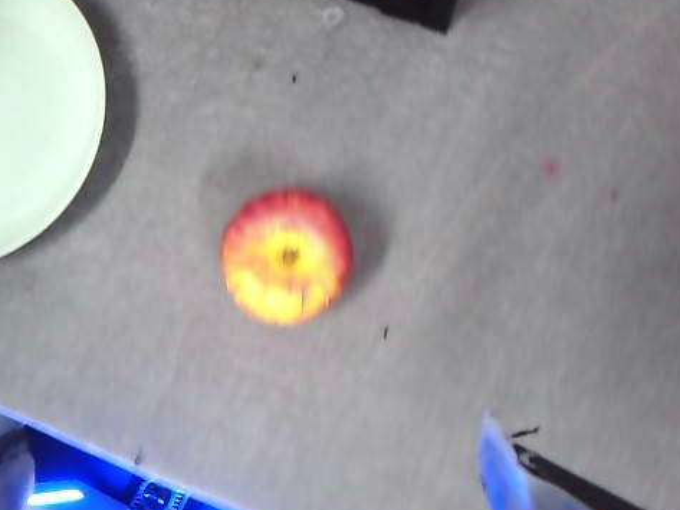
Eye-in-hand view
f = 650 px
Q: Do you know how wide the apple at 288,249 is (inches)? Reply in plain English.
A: The apple at 288,249 is approximately 2.6 in in width.
